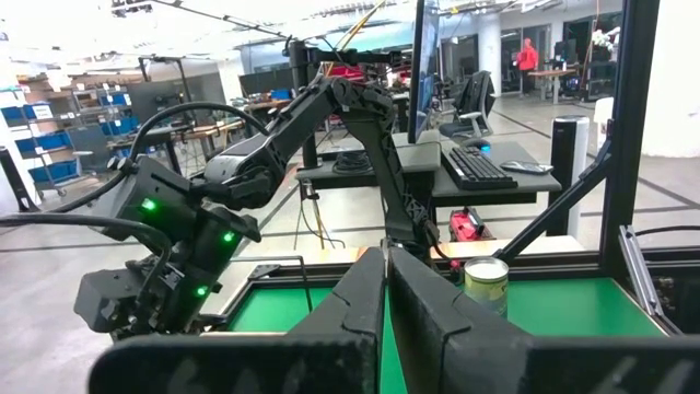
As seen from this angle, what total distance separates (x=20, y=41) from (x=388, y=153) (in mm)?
6715

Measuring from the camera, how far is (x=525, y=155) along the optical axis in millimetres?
1290

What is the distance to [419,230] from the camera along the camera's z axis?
67.8 cm

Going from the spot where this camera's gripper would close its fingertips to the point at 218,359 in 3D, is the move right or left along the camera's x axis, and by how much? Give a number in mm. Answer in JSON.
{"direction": "left", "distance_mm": 24}

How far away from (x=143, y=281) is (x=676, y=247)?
2.988 feet

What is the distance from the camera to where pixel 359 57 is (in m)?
1.191

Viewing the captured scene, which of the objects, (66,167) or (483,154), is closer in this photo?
(483,154)

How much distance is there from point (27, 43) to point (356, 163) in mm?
6267

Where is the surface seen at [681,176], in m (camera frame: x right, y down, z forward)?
(3.099, -0.223, 3.303)

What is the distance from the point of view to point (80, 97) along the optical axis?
16.750 feet

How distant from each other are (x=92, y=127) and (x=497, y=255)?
18.952ft

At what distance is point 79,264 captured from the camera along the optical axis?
320.1 centimetres

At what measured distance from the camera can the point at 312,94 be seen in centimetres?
45.0

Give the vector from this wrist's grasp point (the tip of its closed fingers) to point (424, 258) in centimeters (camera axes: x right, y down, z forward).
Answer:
(13.5, 9.9, 60.8)

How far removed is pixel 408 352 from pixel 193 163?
5644 millimetres

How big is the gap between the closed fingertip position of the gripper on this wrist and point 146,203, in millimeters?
279

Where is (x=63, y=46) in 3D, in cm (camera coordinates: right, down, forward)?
(-409.8, -218.0, 496.5)

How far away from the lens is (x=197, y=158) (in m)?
5.207

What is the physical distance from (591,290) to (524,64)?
4.869m

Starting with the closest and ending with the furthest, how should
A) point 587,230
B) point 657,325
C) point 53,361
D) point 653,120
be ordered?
point 657,325 → point 53,361 → point 587,230 → point 653,120

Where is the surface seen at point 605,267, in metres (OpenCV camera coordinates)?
(0.474, 0.126, 0.659)

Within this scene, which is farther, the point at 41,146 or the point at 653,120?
the point at 41,146

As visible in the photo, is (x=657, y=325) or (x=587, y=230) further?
(x=587, y=230)

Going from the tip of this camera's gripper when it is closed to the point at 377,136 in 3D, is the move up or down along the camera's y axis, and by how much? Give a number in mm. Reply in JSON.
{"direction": "up", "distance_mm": 120}

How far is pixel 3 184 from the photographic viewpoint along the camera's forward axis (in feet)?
15.687

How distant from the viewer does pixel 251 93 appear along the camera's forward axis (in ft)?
17.311

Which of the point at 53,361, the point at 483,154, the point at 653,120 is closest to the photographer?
the point at 483,154
